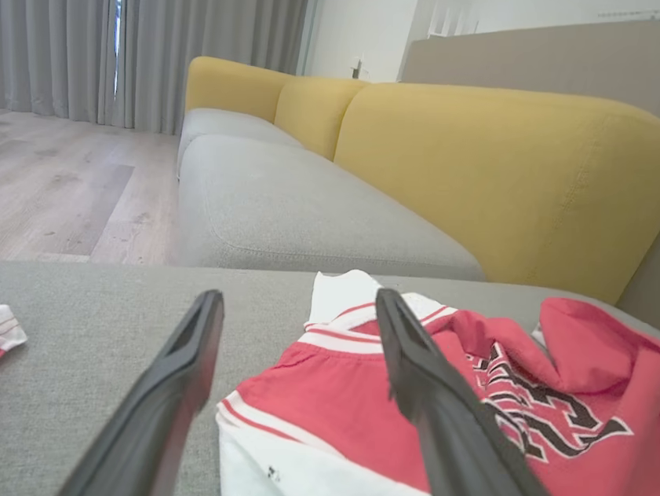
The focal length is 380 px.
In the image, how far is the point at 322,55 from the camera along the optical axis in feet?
9.51

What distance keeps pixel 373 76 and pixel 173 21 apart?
196.2 centimetres

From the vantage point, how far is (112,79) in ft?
10.00

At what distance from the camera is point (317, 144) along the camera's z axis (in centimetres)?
183.0

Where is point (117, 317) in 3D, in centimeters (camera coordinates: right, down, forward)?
(-16.2, 5.3, 27.7)

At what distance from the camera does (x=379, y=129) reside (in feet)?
4.47

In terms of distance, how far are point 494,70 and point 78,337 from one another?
4.779 ft

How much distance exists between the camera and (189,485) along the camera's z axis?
17.2 centimetres

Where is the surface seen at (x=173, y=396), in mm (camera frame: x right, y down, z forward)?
(-29, 27, 67)

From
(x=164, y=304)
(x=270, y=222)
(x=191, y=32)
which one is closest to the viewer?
(x=164, y=304)

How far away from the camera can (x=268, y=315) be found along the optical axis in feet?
1.07

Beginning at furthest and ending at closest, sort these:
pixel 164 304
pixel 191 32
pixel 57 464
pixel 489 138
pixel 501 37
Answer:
pixel 191 32 → pixel 501 37 → pixel 489 138 → pixel 164 304 → pixel 57 464

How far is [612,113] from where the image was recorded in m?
0.71

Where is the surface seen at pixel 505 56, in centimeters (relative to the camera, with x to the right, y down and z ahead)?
(55.8, -61.1, 129.5)

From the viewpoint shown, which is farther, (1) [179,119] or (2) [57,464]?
(1) [179,119]

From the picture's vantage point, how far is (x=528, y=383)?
31.6 centimetres

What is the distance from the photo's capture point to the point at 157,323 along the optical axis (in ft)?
0.92

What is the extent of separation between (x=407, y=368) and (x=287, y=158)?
1172 millimetres

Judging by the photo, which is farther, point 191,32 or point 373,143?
point 191,32

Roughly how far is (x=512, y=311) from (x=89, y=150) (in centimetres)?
251.6

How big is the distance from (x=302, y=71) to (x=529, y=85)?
2.47 m

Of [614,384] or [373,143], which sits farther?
[373,143]

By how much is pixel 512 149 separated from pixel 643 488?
71.2 cm
